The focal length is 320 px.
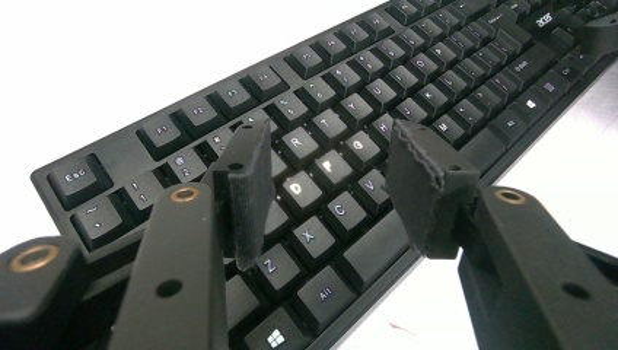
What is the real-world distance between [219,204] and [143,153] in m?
0.08

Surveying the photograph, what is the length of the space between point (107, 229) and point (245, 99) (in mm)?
81

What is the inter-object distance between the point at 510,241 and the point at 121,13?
239mm

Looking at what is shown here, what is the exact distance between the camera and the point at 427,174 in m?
0.09

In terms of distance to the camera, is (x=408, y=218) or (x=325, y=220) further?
(x=325, y=220)

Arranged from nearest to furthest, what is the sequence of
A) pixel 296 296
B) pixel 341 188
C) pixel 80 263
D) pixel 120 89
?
pixel 80 263
pixel 296 296
pixel 341 188
pixel 120 89

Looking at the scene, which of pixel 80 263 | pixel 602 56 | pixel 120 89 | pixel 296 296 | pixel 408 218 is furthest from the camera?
pixel 602 56

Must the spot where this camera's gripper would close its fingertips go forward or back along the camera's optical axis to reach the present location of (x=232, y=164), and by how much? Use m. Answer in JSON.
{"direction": "back", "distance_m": 0.022}

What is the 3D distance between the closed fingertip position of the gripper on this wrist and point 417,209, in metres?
0.03

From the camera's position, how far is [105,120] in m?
0.16

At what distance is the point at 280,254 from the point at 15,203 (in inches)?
4.67

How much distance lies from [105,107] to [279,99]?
3.64 inches

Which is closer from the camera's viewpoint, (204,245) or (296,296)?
(204,245)

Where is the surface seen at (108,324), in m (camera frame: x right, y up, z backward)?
(-0.042, -0.031, -0.066)

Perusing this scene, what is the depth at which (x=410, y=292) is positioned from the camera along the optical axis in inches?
5.64

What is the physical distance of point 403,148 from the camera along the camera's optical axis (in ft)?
0.33

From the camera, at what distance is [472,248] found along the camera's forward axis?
0.247ft

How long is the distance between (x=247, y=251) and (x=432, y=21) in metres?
0.19

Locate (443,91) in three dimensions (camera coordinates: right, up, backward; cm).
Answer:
(7.7, 4.8, -18.1)

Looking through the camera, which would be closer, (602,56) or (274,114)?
(274,114)

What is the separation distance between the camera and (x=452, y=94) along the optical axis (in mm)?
178

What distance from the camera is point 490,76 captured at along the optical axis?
196 mm

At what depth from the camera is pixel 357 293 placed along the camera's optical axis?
0.13 meters

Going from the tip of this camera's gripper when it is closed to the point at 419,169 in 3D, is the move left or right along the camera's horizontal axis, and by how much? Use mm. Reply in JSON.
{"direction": "right", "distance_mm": 27}

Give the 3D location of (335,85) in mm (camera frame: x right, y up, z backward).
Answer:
(14, 48, -170)

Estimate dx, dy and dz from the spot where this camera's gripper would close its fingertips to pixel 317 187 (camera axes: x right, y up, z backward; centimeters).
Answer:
(-0.1, -1.0, -3.1)

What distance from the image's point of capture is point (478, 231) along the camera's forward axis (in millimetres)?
73
